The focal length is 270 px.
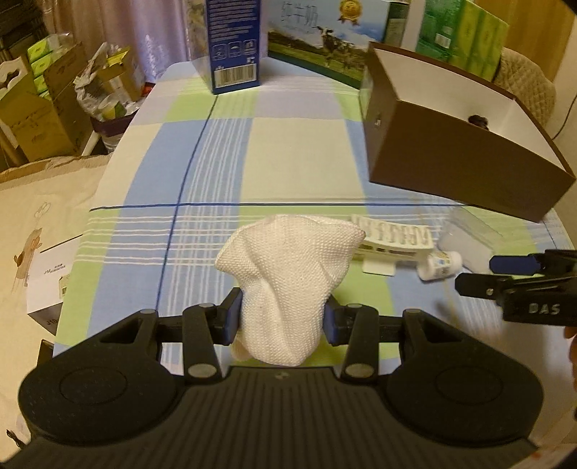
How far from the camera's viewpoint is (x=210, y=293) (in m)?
0.233

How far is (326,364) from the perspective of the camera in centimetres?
20.0

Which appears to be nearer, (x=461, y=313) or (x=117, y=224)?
(x=461, y=313)

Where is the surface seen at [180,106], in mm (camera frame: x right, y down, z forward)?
(-175, -210, 404)

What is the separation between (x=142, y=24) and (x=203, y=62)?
1093 millimetres

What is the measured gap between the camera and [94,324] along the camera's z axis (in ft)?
0.659

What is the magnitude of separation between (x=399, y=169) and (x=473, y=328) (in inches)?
7.96

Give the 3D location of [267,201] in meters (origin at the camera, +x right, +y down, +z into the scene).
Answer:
(-0.017, -0.030, 0.297)

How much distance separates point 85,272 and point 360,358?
287 mm

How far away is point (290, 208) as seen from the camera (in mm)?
293

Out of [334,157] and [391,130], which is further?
[334,157]

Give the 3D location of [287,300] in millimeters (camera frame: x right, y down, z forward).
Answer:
(2, 34, 125)

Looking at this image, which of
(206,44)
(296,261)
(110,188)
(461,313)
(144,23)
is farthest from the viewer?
(144,23)

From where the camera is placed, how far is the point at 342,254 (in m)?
0.137

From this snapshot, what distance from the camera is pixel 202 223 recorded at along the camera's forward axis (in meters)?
0.276

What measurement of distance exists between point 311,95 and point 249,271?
0.406 metres

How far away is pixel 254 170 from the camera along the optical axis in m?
0.323

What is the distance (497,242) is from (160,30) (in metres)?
1.584

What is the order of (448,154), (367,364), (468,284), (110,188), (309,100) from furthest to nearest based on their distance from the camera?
(309,100) → (110,188) → (448,154) → (468,284) → (367,364)

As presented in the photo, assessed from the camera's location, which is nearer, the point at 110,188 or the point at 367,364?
the point at 367,364

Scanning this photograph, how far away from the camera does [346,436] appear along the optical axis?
0.040 meters

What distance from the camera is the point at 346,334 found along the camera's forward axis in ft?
0.323

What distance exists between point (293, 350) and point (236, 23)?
44.5cm
